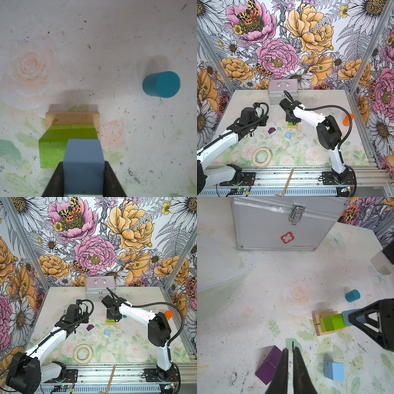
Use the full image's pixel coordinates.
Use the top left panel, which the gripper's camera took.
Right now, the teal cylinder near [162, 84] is 0.125 m from the gripper tips.
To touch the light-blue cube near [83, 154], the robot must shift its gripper 0.001 m right, 0.013 m up and 0.002 m forward.
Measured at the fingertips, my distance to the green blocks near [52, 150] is 0.036 m.
